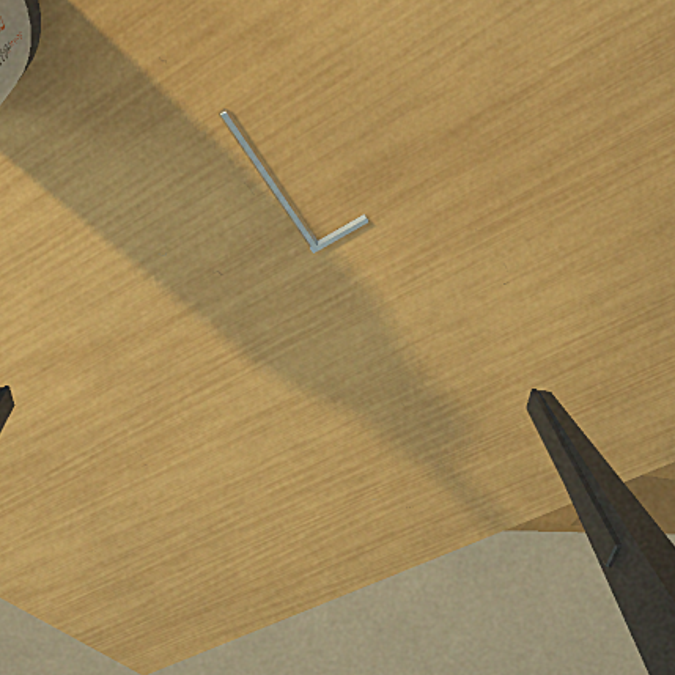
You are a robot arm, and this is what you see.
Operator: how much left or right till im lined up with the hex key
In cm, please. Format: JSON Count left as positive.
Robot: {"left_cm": -0.3}
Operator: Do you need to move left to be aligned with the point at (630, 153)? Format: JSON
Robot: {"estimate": false}
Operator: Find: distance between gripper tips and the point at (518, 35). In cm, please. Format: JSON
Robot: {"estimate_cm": 15.5}
